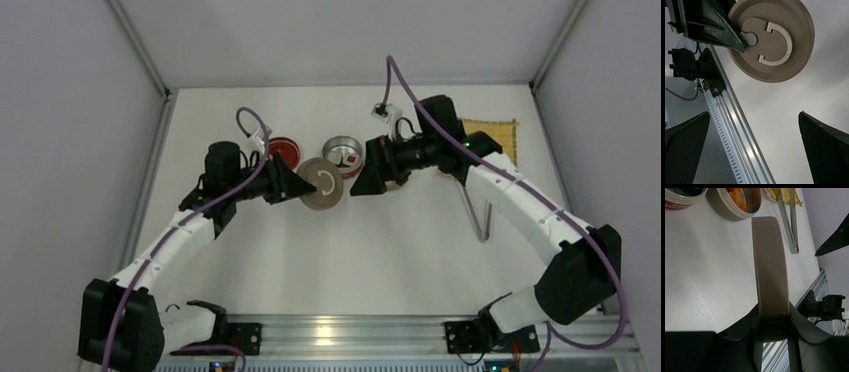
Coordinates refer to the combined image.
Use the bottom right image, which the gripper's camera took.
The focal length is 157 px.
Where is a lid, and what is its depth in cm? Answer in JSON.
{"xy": [769, 268], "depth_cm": 10.1}
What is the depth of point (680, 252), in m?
0.26
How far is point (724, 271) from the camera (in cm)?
32.6
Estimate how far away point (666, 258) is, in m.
0.24
